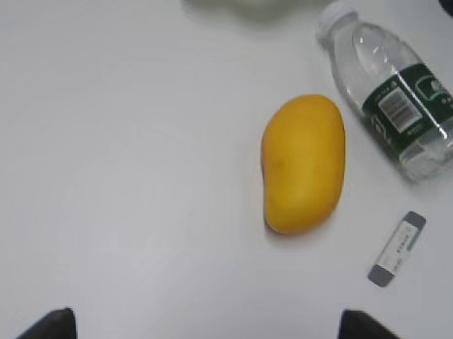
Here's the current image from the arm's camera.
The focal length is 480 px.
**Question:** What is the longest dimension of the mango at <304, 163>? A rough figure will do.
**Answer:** Approx. 109 millimetres

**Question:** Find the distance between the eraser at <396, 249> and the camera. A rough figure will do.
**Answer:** Approx. 373 millimetres

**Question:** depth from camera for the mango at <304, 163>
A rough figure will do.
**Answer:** Approx. 352 millimetres

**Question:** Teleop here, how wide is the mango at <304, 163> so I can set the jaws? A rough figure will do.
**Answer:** Approx. 63 millimetres

